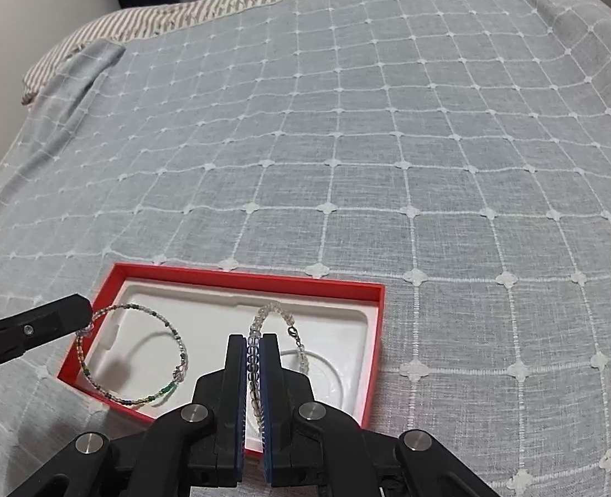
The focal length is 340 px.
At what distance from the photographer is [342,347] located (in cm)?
16.7

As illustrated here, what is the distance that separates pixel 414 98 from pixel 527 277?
0.316 meters

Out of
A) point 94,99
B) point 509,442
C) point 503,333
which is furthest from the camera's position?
point 94,99

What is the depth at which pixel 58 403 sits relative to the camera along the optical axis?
0.194 meters

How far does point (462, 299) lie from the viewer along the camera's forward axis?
0.708 feet

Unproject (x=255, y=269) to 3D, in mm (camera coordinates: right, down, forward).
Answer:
(-39, 16, 261)

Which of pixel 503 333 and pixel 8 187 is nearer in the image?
pixel 503 333

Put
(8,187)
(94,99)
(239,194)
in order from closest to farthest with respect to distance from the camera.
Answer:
(239,194)
(8,187)
(94,99)

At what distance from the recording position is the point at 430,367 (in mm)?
188

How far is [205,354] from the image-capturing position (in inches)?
7.04

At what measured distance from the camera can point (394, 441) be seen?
0.070m

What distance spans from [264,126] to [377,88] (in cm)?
18.4

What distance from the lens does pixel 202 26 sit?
0.686 m

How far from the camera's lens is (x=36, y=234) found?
14.58 inches

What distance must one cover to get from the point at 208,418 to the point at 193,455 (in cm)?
1.0

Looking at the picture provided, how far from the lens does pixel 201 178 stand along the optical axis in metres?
0.366

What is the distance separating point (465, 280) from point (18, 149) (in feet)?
3.163

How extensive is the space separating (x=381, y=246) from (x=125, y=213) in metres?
0.282

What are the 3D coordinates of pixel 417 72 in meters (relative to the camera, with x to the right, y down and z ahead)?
(0.184, -0.272, 0.463)

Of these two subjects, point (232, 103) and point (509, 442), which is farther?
point (232, 103)

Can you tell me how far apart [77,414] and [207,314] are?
137 millimetres

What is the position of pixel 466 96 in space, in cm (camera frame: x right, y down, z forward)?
(23.7, -21.4, 41.3)

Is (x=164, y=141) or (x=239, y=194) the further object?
(x=164, y=141)
